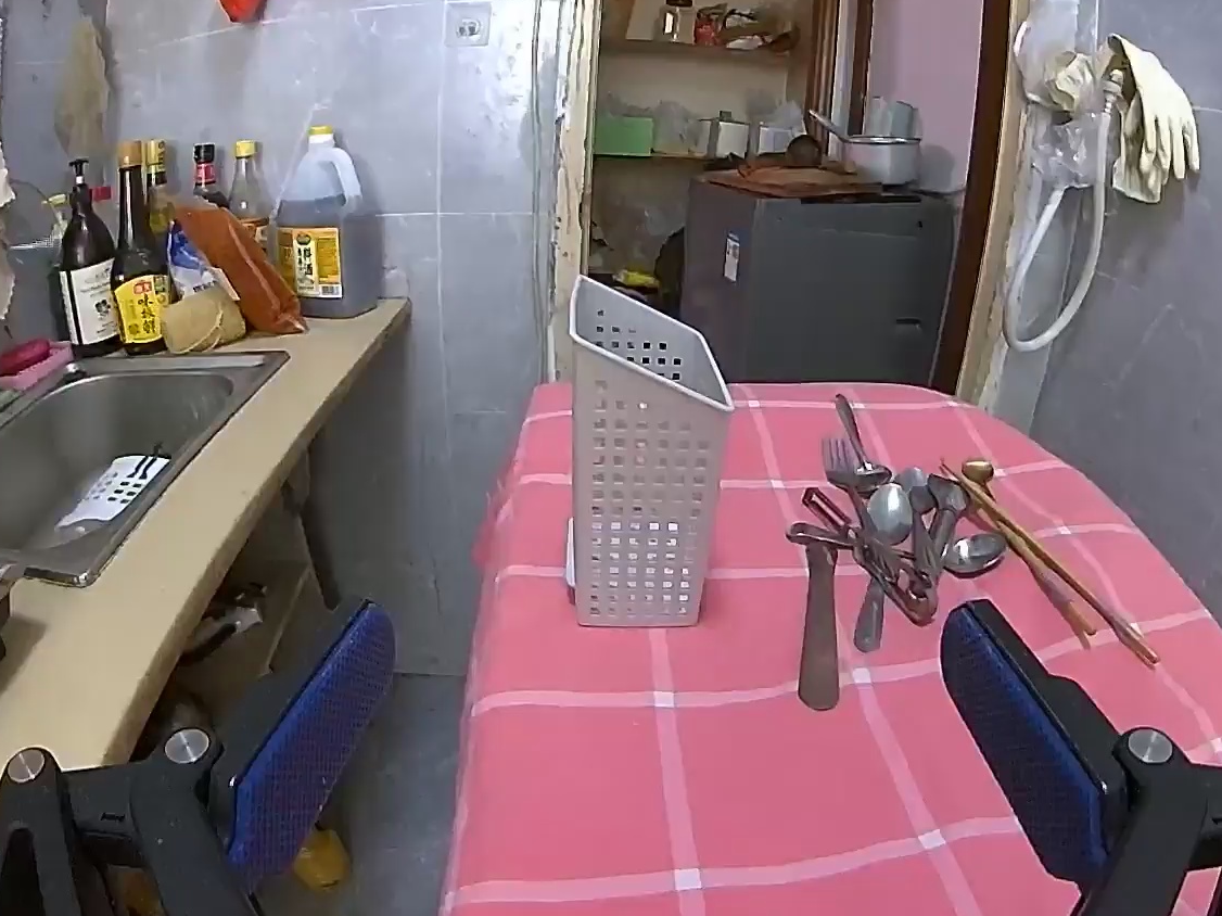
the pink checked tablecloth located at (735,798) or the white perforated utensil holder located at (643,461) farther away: white perforated utensil holder
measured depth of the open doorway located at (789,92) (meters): 2.095
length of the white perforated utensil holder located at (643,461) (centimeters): 18.5
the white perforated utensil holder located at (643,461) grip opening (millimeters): 70
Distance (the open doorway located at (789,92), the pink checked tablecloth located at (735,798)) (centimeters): 226.9
